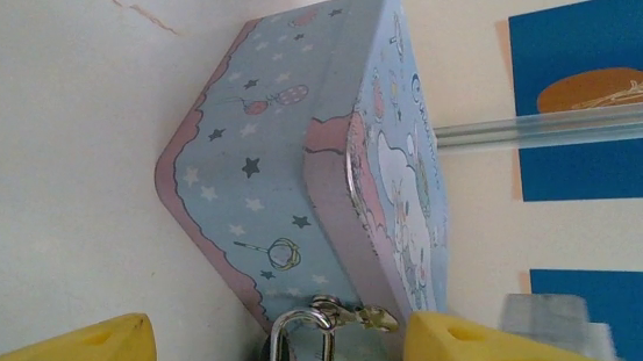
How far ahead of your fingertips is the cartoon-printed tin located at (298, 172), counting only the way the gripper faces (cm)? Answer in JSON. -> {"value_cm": 5.4}
